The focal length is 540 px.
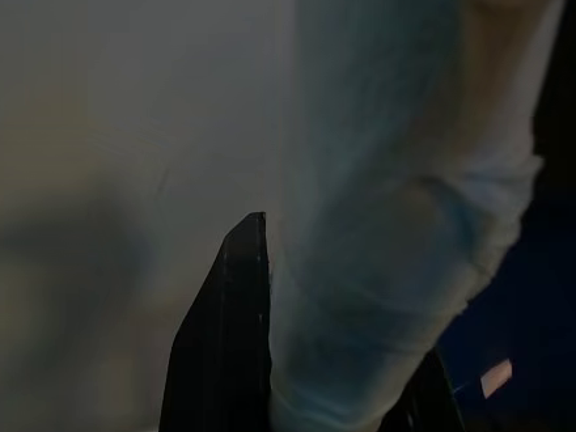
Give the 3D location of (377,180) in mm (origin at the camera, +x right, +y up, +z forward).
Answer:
(10, 4, 60)

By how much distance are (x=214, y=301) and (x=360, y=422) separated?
0.080ft

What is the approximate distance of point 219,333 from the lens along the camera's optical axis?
2.81 inches

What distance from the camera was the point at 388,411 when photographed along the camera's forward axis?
0.230 ft

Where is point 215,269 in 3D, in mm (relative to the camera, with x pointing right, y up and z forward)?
(-11, -8, 82)

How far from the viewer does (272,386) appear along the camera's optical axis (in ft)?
0.22

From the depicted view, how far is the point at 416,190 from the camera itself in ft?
0.20

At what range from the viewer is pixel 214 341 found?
0.233ft

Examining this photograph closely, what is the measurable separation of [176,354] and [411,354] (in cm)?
3.1

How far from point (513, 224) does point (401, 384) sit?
2.4cm

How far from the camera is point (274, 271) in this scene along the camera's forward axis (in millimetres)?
67

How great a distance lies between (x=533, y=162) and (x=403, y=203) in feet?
0.06

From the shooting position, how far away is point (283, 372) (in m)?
0.07

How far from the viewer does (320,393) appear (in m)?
0.06

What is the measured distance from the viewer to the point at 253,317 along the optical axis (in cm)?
7.3

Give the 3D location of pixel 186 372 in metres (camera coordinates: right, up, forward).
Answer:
(-0.013, -0.020, 0.070)

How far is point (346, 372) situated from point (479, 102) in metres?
0.03
